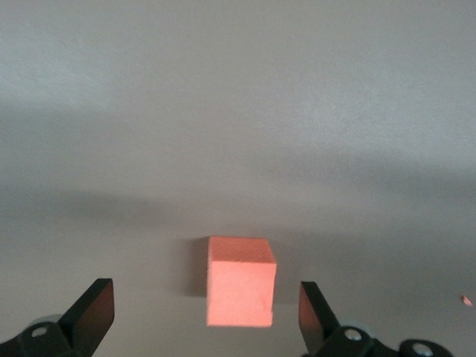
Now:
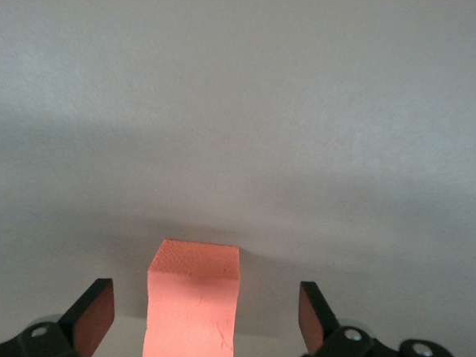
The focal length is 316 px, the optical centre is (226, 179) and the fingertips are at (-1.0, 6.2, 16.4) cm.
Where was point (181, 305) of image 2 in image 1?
[234, 284]
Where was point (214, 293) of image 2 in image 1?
[257, 274]
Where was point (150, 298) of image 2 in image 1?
[209, 279]
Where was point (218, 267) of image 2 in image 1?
[257, 255]
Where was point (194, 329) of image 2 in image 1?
[243, 300]
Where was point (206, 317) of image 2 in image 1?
[251, 291]
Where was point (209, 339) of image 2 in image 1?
[254, 306]
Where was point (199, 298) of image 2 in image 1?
[247, 278]
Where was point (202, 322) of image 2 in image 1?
[249, 295]
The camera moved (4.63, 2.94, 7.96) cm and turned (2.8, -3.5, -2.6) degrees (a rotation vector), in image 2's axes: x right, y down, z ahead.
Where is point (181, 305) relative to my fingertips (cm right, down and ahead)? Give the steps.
Match in image 1: (234, 284)
Lens distortion: small
Without the rotation = (234, 284) rotated by (-2.8, 3.5, 2.6) degrees = (248, 302)
Disparity in x = 248 − 181 = 67 px
Pixels from centre = 248 − 226 = 22 px
Depth = (focal length × move right − pixels from centre × move ahead) ÷ disparity = (316 × 4.63 − 22 × 7.96) ÷ 67 = (1463.08 − 175.12) ÷ 67 = 1287.96 ÷ 67 = 19.2 cm
Right of the camera = (x − centre x) × depth ÷ focal length = (181 − 226) × 19.2 ÷ 316 = -2.7 cm
Down from the camera = (y − centre y) × depth ÷ focal length = (305 − 179) × 19.2 ÷ 316 = 7.7 cm
Offset = (right, down, depth) − fingertips = (-2.7, 7.7, 19.2) − (-1.0, 6.2, 16.4) = (-1.7, 1.5, 2.8) cm
Would closing now pinch that exact spot? no
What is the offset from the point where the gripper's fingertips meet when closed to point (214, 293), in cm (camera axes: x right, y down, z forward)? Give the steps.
Match in image 1: (257, 274)
Lens distortion: small
Without the rotation = (257, 274) rotated by (-2.8, 3.5, 2.6) degrees = (272, 294)
Disparity in x = 272 − 214 = 58 px
Pixels from centre = 272 − 226 = 46 px
Depth = (focal length × move right − pixels from centre × move ahead) ÷ disparity = (316 × 4.63 − 46 × 7.96) ÷ 58 = (1463.08 − 366.16) ÷ 58 = 1096.92 ÷ 58 = 18.9 cm
Right of the camera = (x − centre x) × depth ÷ focal length = (214 − 226) × 18.9 ÷ 316 = -0.7 cm
Down from the camera = (y − centre y) × depth ÷ focal length = (293 − 179) × 18.9 ÷ 316 = 6.8 cm
Offset = (right, down, depth) − fingertips = (-0.7, 6.8, 18.9) − (-1.0, 6.2, 16.4) = (0.3, 0.6, 2.5) cm
Would closing now pinch that exact spot? no
